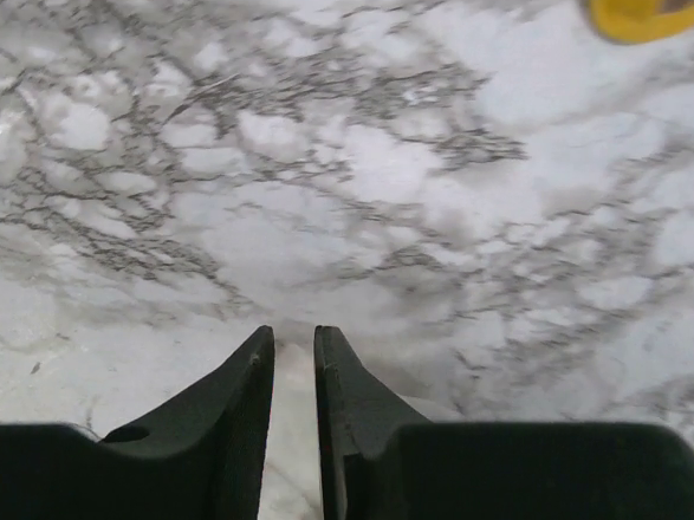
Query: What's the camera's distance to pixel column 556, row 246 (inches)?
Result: 14.1 inches
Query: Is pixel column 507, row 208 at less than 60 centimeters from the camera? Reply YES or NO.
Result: YES
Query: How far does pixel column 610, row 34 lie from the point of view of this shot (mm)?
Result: 338 millimeters
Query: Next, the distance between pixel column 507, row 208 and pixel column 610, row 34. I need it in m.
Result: 0.129 meters
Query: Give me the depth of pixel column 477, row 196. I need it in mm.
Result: 323 millimeters
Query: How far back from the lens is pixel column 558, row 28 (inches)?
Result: 12.8 inches
